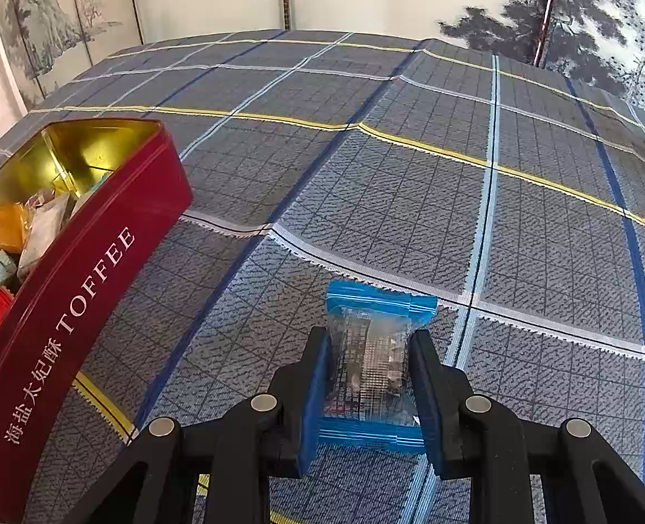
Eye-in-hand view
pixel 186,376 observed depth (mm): 126
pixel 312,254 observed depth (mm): 160
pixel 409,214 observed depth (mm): 172
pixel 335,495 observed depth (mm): 96
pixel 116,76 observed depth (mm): 411
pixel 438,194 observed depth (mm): 180
